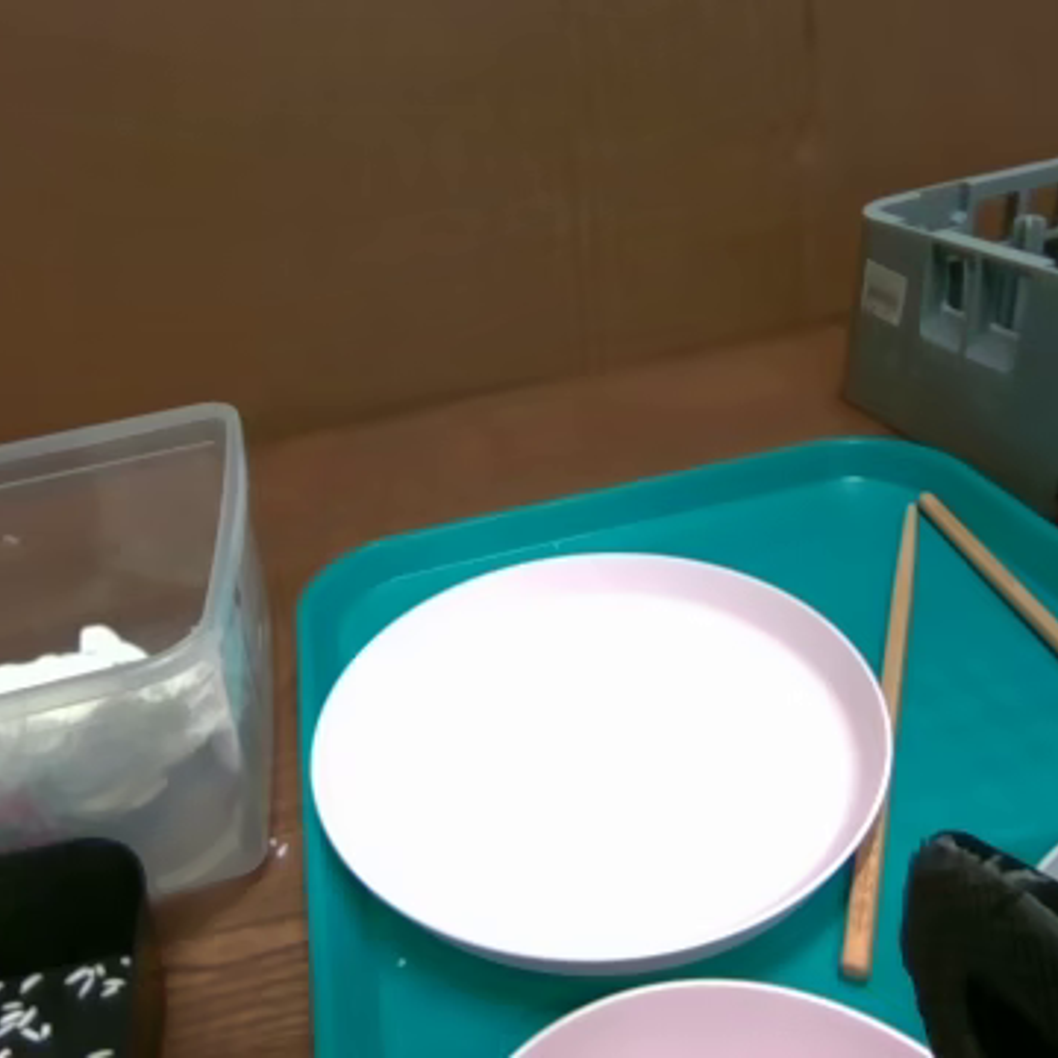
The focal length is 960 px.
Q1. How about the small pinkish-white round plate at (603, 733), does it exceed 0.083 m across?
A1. Yes

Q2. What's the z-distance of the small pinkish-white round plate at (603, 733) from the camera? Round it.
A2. Estimated at 0.33 m.

